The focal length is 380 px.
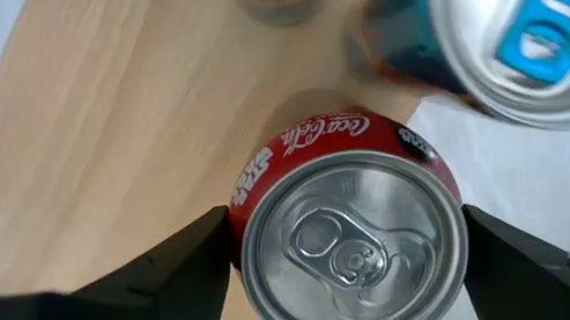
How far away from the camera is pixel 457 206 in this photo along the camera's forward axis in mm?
85

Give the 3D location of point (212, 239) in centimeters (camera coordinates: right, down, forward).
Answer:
(-1.6, 1.8, 8.5)

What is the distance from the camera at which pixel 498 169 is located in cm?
24.7

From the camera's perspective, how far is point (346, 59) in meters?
0.193

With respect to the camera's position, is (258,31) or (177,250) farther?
(258,31)

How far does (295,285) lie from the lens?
0.092m

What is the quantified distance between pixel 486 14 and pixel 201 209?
0.597 ft

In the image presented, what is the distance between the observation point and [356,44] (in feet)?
0.627

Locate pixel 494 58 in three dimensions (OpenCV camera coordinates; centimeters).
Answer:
(3.9, -1.9, 6.8)

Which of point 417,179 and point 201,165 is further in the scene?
point 201,165

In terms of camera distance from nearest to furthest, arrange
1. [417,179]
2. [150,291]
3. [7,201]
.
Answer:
[150,291]
[417,179]
[7,201]

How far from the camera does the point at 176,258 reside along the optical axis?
0.242 feet

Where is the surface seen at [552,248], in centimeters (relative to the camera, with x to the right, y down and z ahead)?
(6.0, 2.0, 8.0)

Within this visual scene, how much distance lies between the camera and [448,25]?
2.60 inches

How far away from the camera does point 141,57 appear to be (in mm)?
198

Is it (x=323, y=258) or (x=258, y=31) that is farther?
(x=258, y=31)

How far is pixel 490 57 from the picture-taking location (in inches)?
2.66

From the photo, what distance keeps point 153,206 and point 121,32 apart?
9.3 cm

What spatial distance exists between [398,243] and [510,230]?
0.030m

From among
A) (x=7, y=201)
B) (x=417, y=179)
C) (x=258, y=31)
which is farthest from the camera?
(x=7, y=201)

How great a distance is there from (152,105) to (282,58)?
0.073 meters

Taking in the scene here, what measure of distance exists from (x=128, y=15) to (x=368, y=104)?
12.8 centimetres

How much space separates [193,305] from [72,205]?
0.588 feet
